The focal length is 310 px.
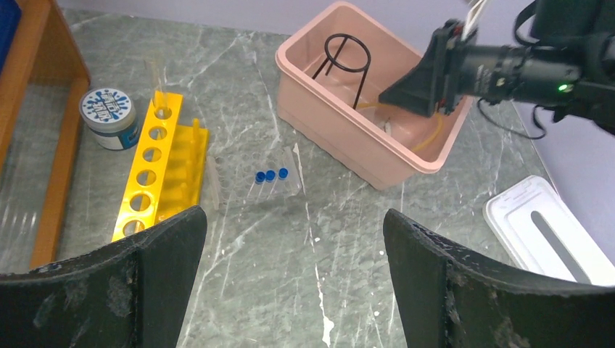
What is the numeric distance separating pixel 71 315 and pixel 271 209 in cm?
43.2

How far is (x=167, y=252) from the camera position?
4.22 inches

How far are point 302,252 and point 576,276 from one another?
53.8cm

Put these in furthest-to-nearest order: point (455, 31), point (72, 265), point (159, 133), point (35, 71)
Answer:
point (35, 71) → point (159, 133) → point (455, 31) → point (72, 265)

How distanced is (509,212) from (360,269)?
0.347 metres

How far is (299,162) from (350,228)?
0.465 feet

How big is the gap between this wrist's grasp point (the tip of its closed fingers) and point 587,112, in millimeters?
300

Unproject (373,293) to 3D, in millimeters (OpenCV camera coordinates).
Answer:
(104, 182, 484)

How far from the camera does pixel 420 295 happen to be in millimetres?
99

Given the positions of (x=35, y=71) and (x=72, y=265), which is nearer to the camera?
(x=72, y=265)

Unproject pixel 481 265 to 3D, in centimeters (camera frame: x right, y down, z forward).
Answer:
(4.5, 2.3, 8.0)

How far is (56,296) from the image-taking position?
6.1cm

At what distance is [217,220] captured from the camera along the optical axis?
46.5cm

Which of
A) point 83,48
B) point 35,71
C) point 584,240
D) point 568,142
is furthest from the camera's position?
point 568,142

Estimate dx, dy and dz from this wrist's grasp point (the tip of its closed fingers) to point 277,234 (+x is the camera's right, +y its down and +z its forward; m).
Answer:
(-0.039, 0.072, 0.332)

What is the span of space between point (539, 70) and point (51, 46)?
587 mm

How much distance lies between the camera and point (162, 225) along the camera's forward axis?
11.2 cm

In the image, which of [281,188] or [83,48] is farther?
[83,48]

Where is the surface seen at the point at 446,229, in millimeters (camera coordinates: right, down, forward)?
(257, 98, 574)

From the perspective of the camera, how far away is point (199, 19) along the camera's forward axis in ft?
2.008

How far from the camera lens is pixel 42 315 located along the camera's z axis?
2.28 inches

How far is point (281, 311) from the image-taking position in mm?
436

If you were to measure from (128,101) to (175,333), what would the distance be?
40.7 centimetres

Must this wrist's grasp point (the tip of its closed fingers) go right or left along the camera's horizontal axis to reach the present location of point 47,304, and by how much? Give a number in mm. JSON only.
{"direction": "left", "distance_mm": 43}

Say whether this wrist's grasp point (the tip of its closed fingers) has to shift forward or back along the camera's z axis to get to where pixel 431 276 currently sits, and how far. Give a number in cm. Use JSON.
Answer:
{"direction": "back", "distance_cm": 5.9}

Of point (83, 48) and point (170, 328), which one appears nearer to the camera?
point (170, 328)

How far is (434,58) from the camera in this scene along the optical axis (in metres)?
0.348
